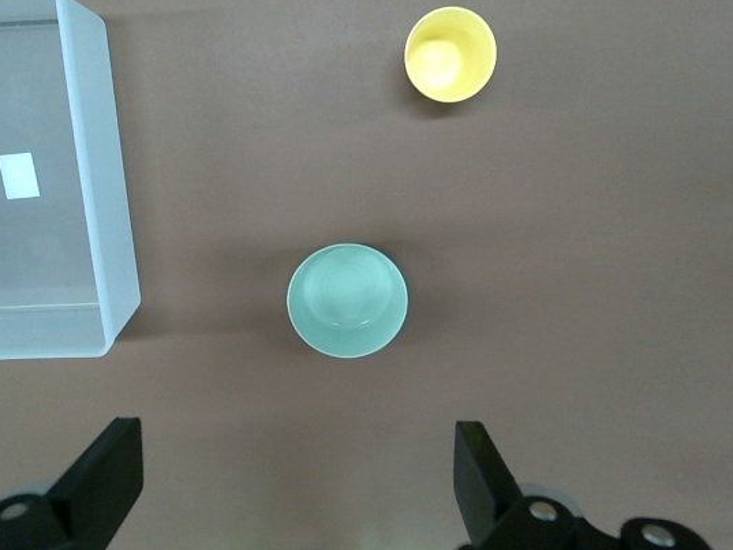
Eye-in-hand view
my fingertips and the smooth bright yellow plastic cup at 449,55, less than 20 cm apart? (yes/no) No.
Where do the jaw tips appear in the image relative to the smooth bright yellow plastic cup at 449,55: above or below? Below.
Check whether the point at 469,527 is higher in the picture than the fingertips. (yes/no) No.
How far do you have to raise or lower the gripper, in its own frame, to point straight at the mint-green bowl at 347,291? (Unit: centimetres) down: 4.3
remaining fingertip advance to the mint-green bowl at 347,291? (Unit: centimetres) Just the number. 41.2
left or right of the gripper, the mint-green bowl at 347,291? right
